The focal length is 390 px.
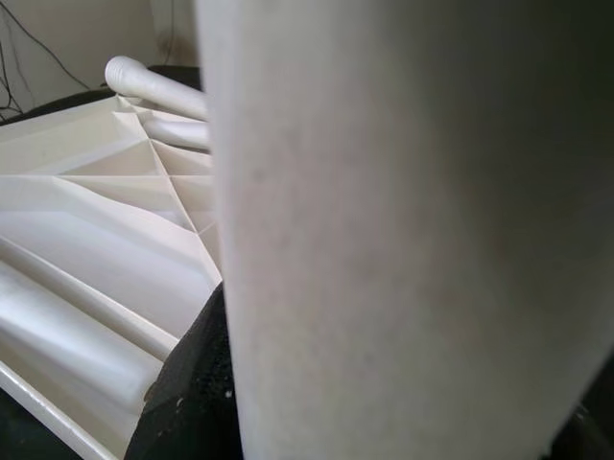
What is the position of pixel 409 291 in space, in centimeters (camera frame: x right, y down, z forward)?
(1.4, 0.9, 5.2)

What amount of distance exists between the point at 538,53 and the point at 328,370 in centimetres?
4.9

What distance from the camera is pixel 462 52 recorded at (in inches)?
1.67

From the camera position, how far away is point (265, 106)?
0.166 ft

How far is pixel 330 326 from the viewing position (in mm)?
55

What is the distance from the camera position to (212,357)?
64mm

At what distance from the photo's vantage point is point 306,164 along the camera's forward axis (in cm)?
5.1

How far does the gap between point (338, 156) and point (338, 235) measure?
10 mm

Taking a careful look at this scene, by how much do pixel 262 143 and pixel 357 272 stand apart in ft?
0.071

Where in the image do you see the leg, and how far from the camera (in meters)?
[403, 230], 0.050 meters

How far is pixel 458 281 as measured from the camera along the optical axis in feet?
0.169

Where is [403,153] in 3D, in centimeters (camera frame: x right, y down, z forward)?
(1.2, -0.9, 4.7)

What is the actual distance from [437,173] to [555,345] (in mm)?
32

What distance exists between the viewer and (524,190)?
48 millimetres

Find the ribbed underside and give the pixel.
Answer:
(96, 219)

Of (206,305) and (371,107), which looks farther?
(206,305)

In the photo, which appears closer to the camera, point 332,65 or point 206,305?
point 332,65

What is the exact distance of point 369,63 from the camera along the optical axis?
4.5 cm
